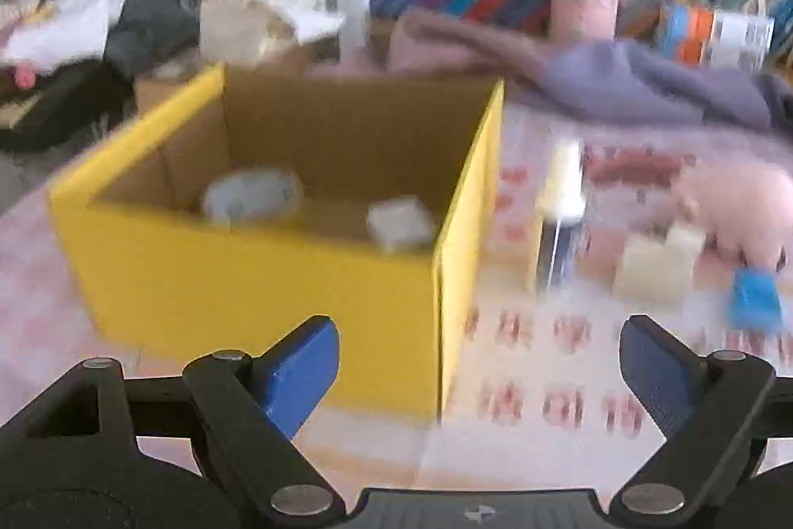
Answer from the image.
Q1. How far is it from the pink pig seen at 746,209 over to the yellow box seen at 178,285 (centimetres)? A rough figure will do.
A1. 39 centimetres

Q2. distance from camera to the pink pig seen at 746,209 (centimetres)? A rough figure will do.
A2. 42 centimetres

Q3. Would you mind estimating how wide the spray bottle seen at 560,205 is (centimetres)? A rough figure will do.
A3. 3 centimetres

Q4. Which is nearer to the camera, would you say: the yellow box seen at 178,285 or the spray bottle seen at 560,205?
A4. The yellow box

